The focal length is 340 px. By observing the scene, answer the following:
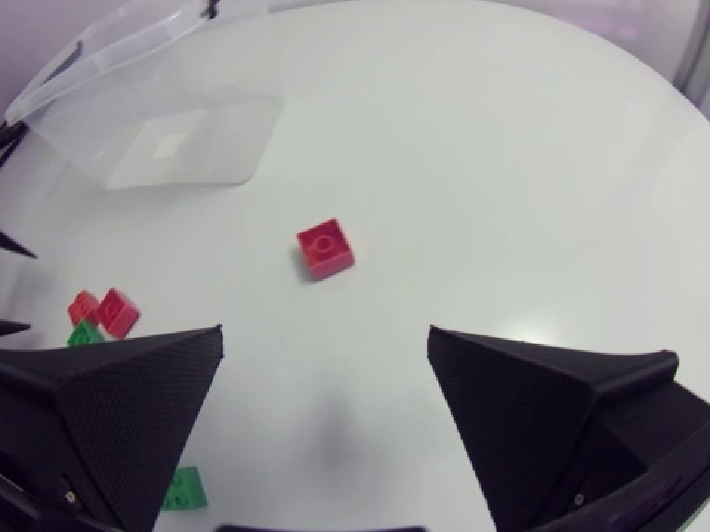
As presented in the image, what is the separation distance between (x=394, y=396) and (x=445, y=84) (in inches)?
12.71

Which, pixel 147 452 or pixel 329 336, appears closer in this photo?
pixel 147 452

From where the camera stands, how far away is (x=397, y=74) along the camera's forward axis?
0.348 meters

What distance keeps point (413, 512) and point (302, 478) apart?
0.245 feet

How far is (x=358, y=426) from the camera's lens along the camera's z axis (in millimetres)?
198

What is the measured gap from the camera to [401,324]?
0.224m

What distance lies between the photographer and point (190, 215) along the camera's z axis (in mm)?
293

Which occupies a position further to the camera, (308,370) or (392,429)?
(308,370)

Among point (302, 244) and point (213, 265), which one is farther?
point (213, 265)

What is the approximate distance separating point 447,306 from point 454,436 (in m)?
0.088

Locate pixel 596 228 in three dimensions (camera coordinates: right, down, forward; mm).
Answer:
(208, -29, 233)

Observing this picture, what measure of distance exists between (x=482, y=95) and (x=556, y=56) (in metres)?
0.187

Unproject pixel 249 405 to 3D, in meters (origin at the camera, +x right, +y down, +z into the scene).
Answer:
(-0.071, 0.098, 0.211)

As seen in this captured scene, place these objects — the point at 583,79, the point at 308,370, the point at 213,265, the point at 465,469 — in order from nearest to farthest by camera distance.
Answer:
the point at 465,469
the point at 308,370
the point at 213,265
the point at 583,79

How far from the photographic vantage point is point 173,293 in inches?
10.13

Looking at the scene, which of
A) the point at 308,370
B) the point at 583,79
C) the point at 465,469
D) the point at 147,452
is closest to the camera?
the point at 147,452

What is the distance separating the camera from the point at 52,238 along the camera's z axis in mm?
322

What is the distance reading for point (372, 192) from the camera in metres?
0.275

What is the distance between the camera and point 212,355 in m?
0.094

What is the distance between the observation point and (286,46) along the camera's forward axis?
0.422m

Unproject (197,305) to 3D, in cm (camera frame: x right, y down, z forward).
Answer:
(-12.6, 3.3, 25.0)

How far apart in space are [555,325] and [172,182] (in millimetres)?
382

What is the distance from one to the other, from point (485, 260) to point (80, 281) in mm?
399
